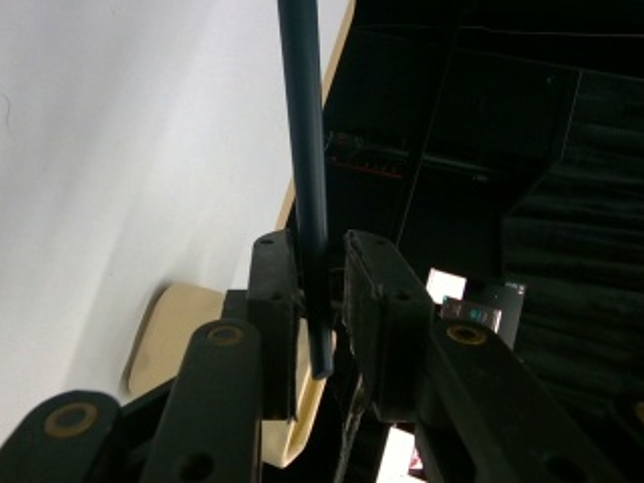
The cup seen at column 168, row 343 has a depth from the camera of 0.8 feet.
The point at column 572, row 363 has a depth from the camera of 6.0 feet.
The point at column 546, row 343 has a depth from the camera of 6.0 feet.
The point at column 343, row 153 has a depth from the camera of 6.9 feet.
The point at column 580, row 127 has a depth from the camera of 6.3 feet.
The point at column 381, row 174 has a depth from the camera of 7.0 feet.
